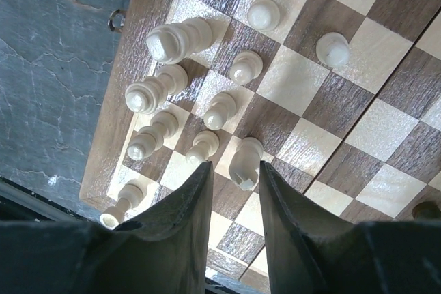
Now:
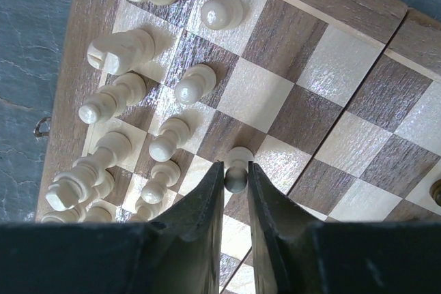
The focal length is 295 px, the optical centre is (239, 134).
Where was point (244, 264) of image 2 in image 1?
[316, 181]
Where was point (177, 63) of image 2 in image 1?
out of view
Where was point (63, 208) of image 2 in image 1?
[164, 56]
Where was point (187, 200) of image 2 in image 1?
on the gripper
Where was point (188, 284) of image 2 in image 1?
on the gripper
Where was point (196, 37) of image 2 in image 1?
out of view
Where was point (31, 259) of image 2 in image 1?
on the gripper
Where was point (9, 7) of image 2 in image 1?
out of view
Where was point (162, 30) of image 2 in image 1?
out of view
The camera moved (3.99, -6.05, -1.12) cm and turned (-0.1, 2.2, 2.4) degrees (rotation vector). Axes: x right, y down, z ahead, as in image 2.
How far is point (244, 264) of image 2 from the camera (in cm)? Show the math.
In image 1: (316, 181)
Lens distortion: small
Corrected for the turn = (316, 181) rotated by (0.1, -2.2, -2.4) degrees = (306, 177)
Parallax in y = 177 - 264 = -87 px
Pixels from centre = 177 - 134 = 43 px
Depth = (focal length * move down - pixels from centre * move ahead) / parallax = (295 * (-6.05) - 43 * (-1.12)) / (-87) = (-1784.75 - (-48.16)) / (-87) = -1736.59 / (-87) = 20.0 cm
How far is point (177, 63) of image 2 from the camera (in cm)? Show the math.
In image 1: out of view, so can't triangulate
Depth by eye ≈ 14.8 cm
